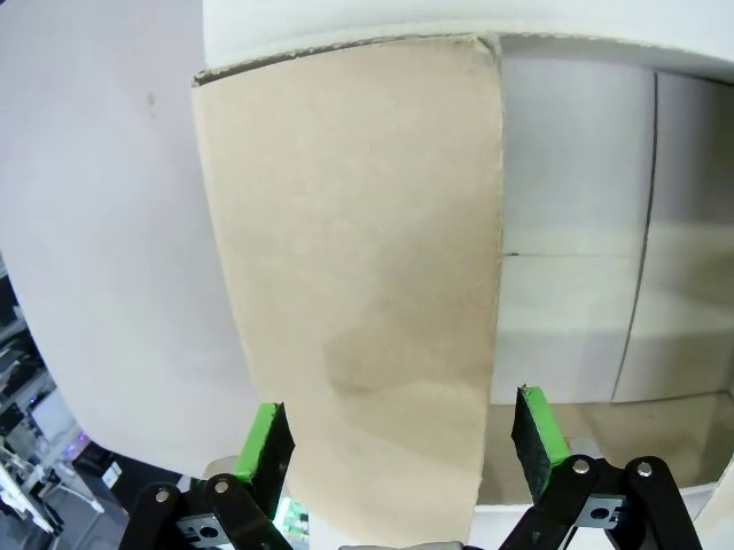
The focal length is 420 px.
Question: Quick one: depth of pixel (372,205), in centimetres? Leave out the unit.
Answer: 11

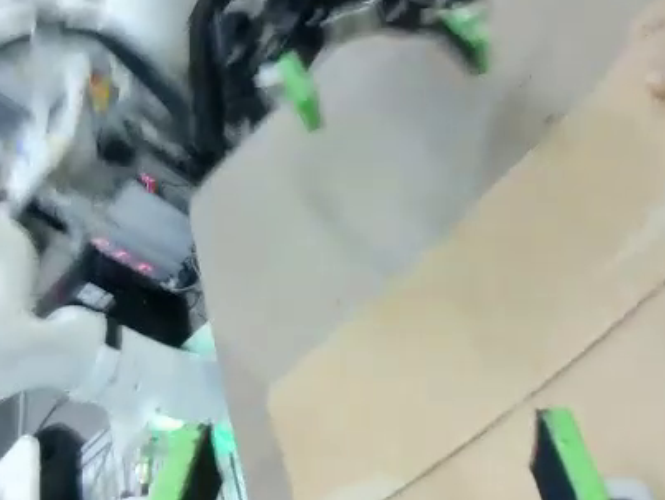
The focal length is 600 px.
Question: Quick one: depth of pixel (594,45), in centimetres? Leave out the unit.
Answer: 48

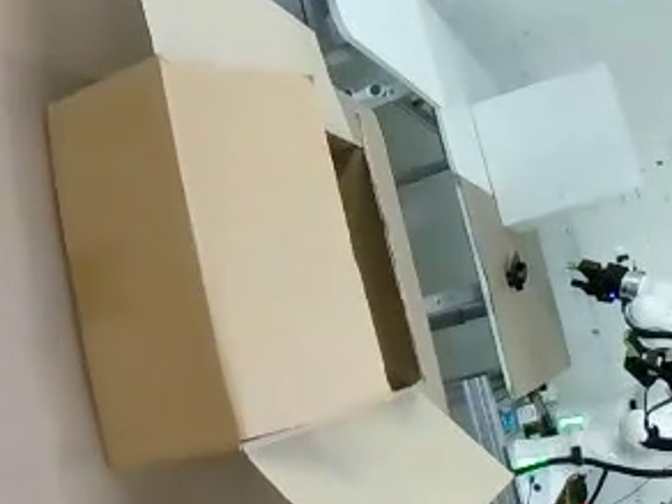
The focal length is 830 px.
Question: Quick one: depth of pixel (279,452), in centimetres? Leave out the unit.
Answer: 51

